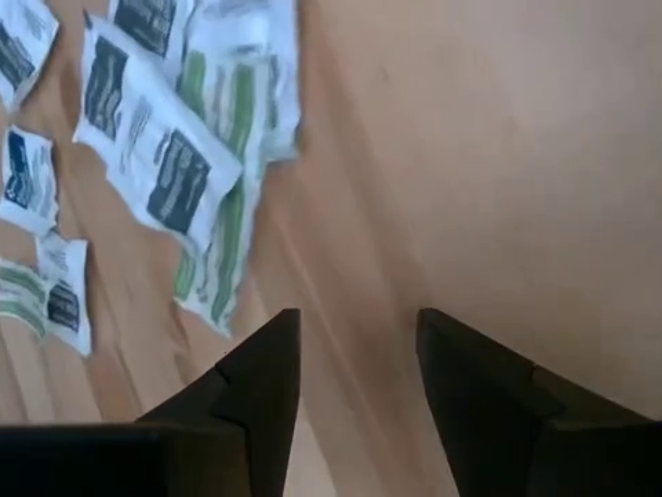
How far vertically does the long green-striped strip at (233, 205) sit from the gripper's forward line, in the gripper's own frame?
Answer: up 2.2 cm
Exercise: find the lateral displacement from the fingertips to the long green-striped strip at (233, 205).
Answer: left 3.7 cm
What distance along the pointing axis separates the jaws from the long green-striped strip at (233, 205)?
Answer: about 3.3 cm
